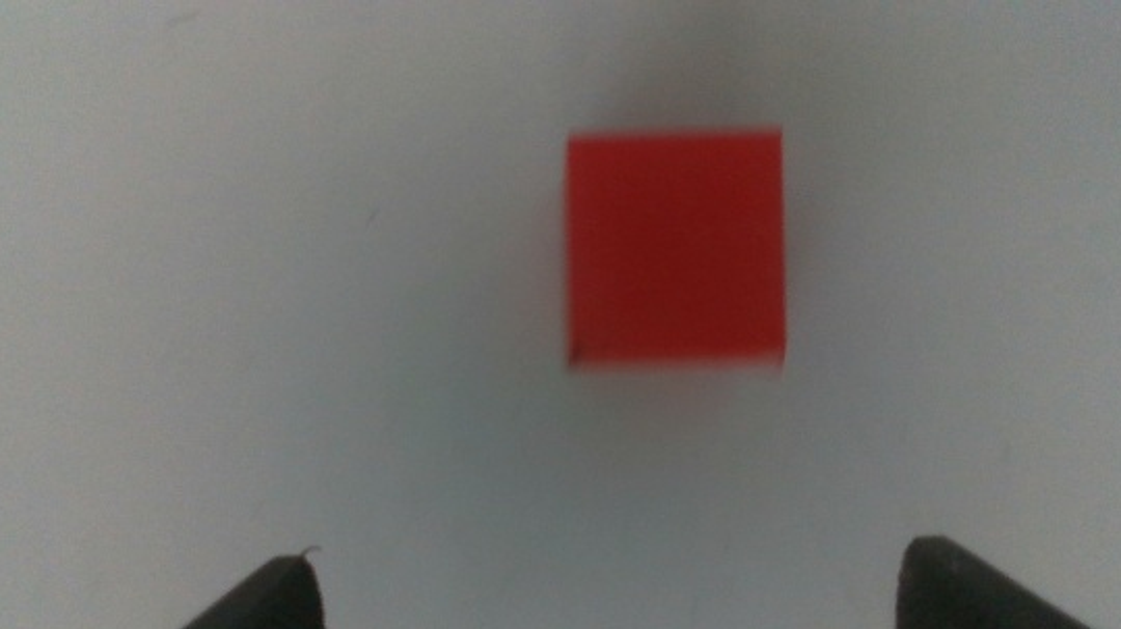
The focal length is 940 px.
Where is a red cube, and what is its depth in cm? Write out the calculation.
Position in the image: (675, 194)
Endpoints: (674, 134), (676, 360)
Size in pixels = sqrt((676 - 674)^2 + (360 - 134)^2) = 226 px
Actual size: about 5.1 cm
Distance = focal length * actual size / size in pixels = 940 * 5.1 / 226 = 21.2 cm
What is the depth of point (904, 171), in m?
0.269
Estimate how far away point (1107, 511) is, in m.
0.270
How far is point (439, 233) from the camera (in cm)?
26.3
